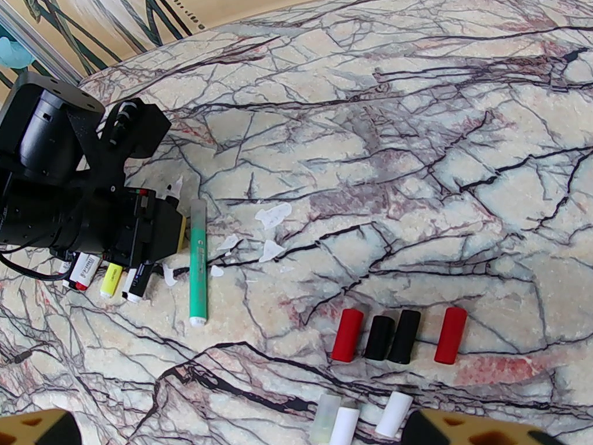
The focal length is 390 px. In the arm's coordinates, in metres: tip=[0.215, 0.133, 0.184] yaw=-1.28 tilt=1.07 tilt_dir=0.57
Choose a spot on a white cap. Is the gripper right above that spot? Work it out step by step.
White cap: at (398, 404)
Spot straight below the gripper: (374, 411)
Gap right in the image ≈ 0.019 m
Gap up in the image ≈ 0.002 m
Image right, in the arm's axes = (cos(yaw), sin(yaw)) = (cos(-1.28), sin(-1.28)) = (0.287, -0.958)
Image up, in the arm's axes = (-sin(yaw), cos(yaw)) = (0.958, 0.287)
Move = gap right × image right + gap up × image up = 0.019 × (0.287, -0.958) + 0.002 × (0.958, 0.287) = (0.007, -0.018) m
Goal = tip + move = (0.215, 0.133) + (0.007, -0.018) = (0.222, 0.115) m
Length of the move = √(0.007² + (-0.018)²) = 0.019 m
Lined up (within 0.02 m)? 0.019 < 0.02, so yes
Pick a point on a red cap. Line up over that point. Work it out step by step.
Red cap: at (352, 318)
Spot straight below the gripper: (374, 411)
Gap right in the image ≈ -0.008 m
Gap up in the image ≈ 0.069 m
Image right, in the arm's axes = (cos(yaw), sin(yaw)) = (cos(-1.28), sin(-1.28)) = (0.287, -0.958)
Image up, in the arm's axes = (-sin(yaw), cos(yaw)) = (0.958, 0.287)
Move = gap right × image right + gap up × image up = -0.008 × (0.287, -0.958) + 0.069 × (0.958, 0.287) = (0.064, 0.027) m
Goal = tip + move = (0.215, 0.133) + (0.064, 0.027) = (0.279, 0.160) m
Length of the move = √(0.064² + 0.027²) = 0.069 m
Lined up already (within 0.02 m)? 0.069 ≥ 0.02, so no
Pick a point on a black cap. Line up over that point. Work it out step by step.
Black cap: at (380, 335)
Spot straight below the gripper: (374, 411)
Gap right in the image ≈ 0.010 m
Gap up in the image ≈ 0.053 m
Image right, in the arm's axes = (cos(yaw), sin(yaw)) = (cos(-1.28), sin(-1.28)) = (0.287, -0.958)
Image up, in the arm's axes = (-sin(yaw), cos(yaw)) = (0.958, 0.287)
Move = gap right × image right + gap up × image up = 0.010 × (0.287, -0.958) + 0.053 × (0.958, 0.287) = (0.054, 0.006) m
Goal = tip + move = (0.215, 0.133) + (0.054, 0.006) = (0.269, 0.139) m
Length of the move = √(0.054² + 0.006²) = 0.054 m
Lined up already (within 0.02 m)? 0.054 ≥ 0.02, so no
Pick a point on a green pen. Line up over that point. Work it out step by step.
Green pen: at (197, 268)
Spot straight below the gripper: (374, 411)
Gap right in the image ≈ -0.148 m
Gap up in the image ≈ 0.138 m
Image right, in the arm's axes = (cos(yaw), sin(yaw)) = (cos(-1.28), sin(-1.28)) = (0.287, -0.958)
Image up, in the arm's axes = (-sin(yaw), cos(yaw)) = (0.958, 0.287)
Move = gap right × image right + gap up × image up = -0.148 × (0.287, -0.958) + 0.138 × (0.958, 0.287) = (0.090, 0.181) m
Goal = tip + move = (0.215, 0.133) + (0.090, 0.181) = (0.305, 0.314) m
Length of the move = √(0.090² + 0.181²) = 0.202 m
Lined up already (within 0.02 m)? 0.202 ≥ 0.02, so no
